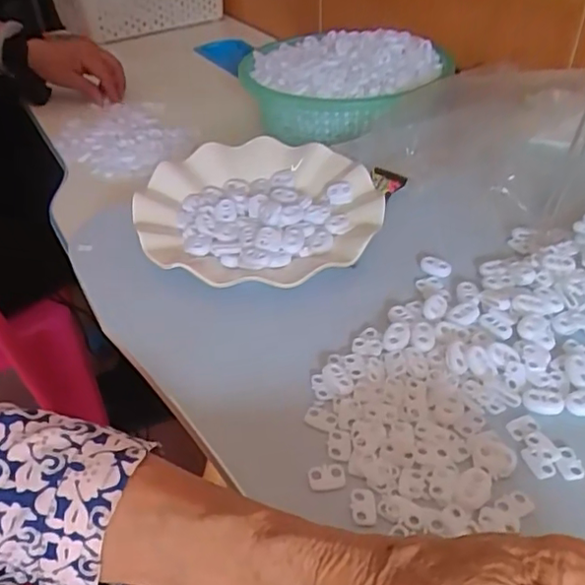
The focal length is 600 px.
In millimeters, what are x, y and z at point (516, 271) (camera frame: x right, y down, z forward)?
(156, -15, 415)

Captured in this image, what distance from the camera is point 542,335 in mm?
369

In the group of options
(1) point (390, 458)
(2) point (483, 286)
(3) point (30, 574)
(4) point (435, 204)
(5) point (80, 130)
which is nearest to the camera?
(3) point (30, 574)

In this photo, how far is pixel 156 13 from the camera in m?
1.126

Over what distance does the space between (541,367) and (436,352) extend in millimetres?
61

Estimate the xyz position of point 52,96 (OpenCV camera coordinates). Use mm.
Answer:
(-363, -297, 903)

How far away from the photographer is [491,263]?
42.6 cm

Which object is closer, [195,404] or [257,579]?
[257,579]

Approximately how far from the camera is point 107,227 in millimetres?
455

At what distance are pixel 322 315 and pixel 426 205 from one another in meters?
0.132

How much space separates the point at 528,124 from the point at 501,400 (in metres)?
0.274

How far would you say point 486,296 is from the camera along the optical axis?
0.397 metres

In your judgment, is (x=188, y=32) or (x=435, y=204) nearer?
(x=435, y=204)

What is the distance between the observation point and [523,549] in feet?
0.671

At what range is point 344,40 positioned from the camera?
69.8 cm

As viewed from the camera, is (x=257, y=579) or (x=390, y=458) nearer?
(x=257, y=579)

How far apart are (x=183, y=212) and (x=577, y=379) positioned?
29.9 cm

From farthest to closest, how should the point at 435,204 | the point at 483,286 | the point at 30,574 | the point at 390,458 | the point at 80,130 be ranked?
the point at 80,130
the point at 435,204
the point at 483,286
the point at 390,458
the point at 30,574

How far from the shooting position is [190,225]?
44.7 centimetres

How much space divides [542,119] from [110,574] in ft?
1.523

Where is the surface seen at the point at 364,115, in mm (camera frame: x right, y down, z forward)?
(74, -180, 608)

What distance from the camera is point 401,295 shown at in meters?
0.409

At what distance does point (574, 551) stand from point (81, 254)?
370 millimetres
